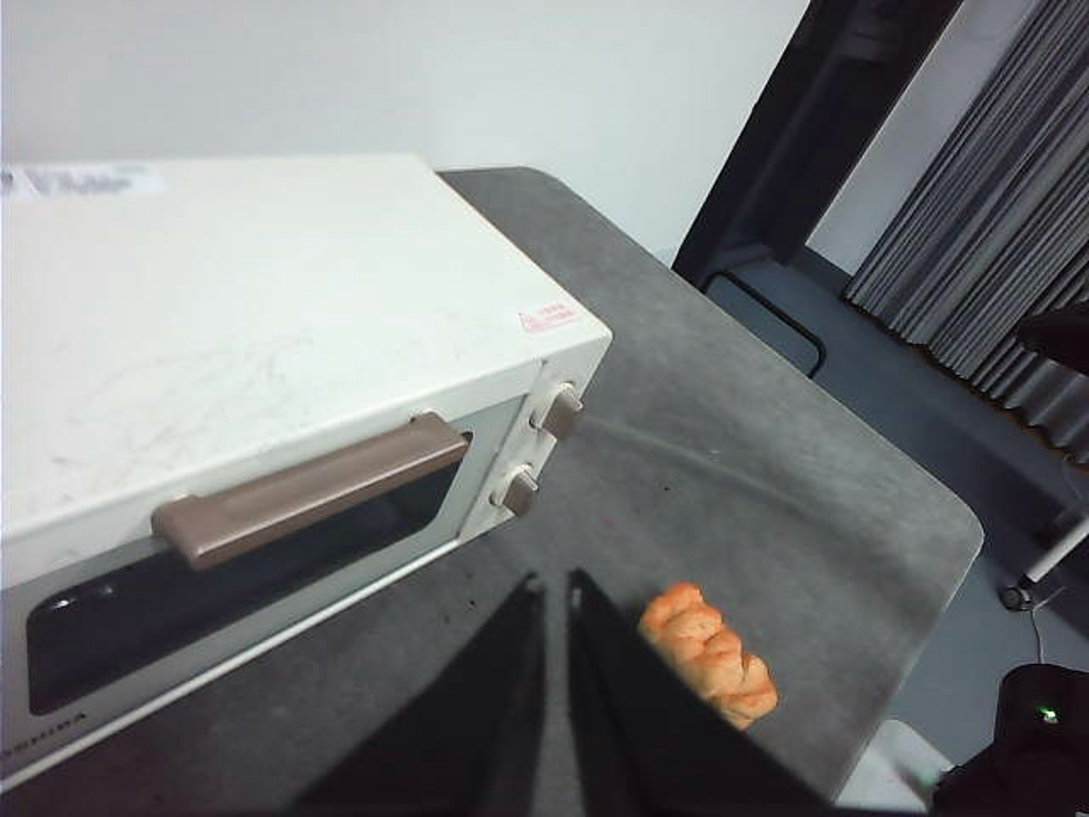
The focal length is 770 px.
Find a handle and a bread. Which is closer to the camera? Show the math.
Handle: at (213, 528), depth ≈ 28.0 cm
Bread: at (683, 625), depth ≈ 54.8 cm
Depths: 28.0 < 54.8
Answer: handle
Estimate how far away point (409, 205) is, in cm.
49.2
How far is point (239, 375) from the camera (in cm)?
32.3
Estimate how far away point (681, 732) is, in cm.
7.5
